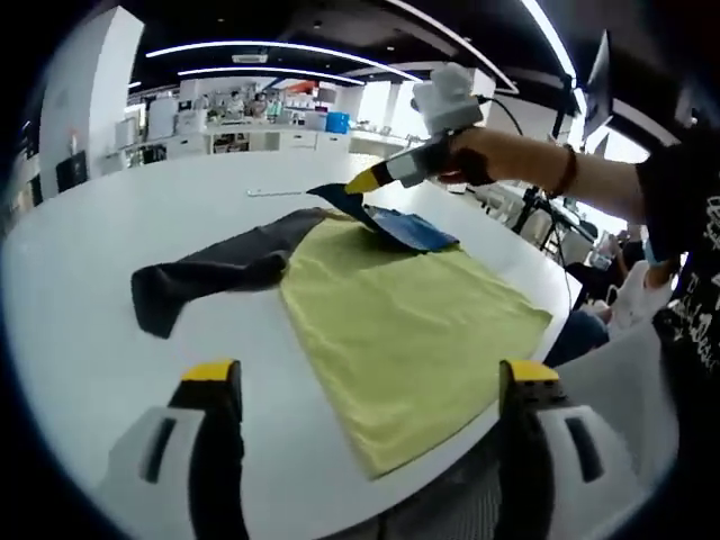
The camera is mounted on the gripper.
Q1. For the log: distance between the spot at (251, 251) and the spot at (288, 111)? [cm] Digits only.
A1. 555

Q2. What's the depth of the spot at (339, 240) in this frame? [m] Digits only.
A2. 0.39

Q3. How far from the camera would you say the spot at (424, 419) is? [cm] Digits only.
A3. 17

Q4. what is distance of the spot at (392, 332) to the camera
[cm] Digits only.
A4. 25

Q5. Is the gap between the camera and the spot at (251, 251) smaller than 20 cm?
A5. No

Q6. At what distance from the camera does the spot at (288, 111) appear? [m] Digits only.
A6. 4.33

